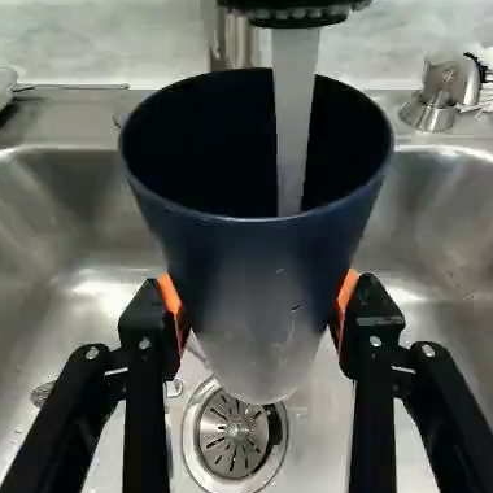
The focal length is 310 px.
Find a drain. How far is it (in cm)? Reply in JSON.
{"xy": [235, 441], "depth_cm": 32.4}
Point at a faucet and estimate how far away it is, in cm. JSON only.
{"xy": [450, 73], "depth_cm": 27.0}
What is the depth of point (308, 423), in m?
0.330
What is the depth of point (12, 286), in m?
0.339
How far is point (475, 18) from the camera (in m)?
0.328
